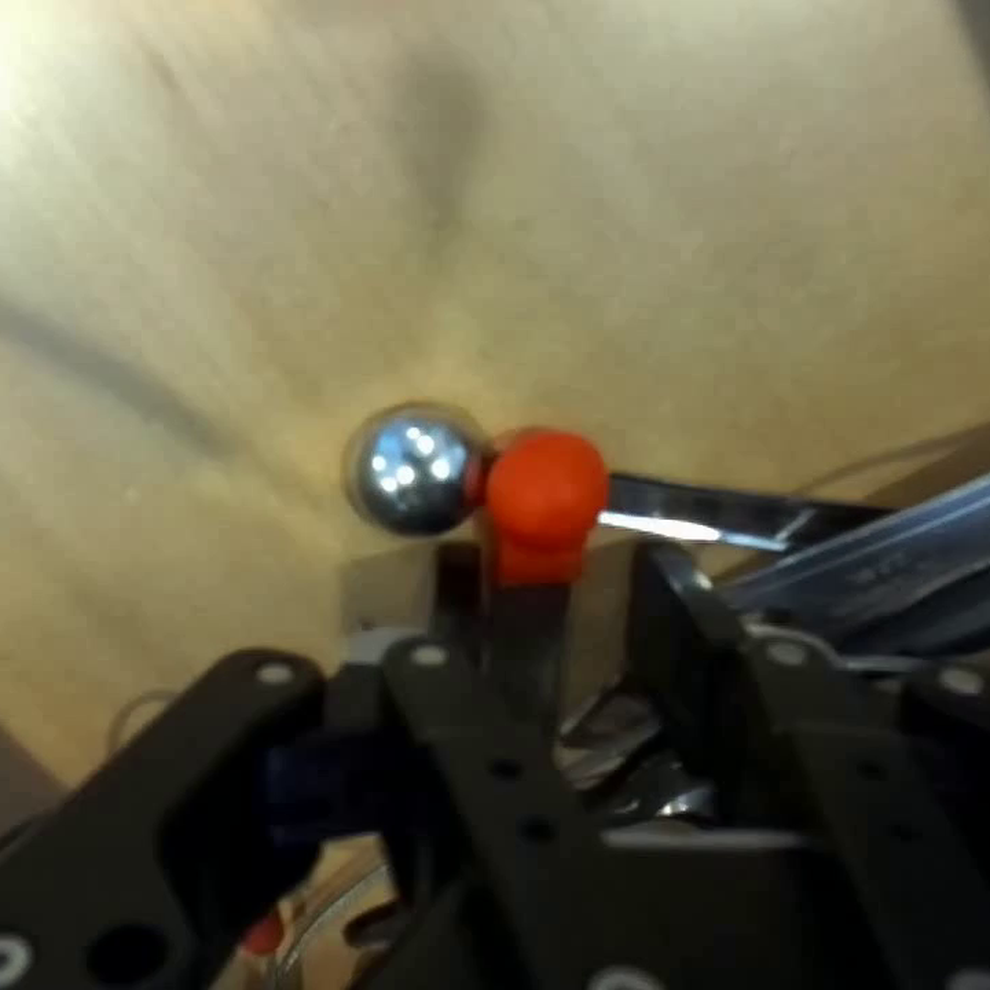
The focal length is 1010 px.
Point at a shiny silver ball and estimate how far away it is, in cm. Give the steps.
Position in the image: (413, 462)
Endpoints: (347, 452), (476, 483)
Size in the image = sqrt((476 - 347)**2 + (483 - 452)**2) = 133 px
Actual size ~ 2.1 cm
Distance from the camera = focal length * actual size / size in the image = 1010 * 2.1 / 133 = 15.9 cm
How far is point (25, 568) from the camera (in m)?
0.17
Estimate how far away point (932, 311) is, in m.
0.15
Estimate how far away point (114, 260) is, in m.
0.15
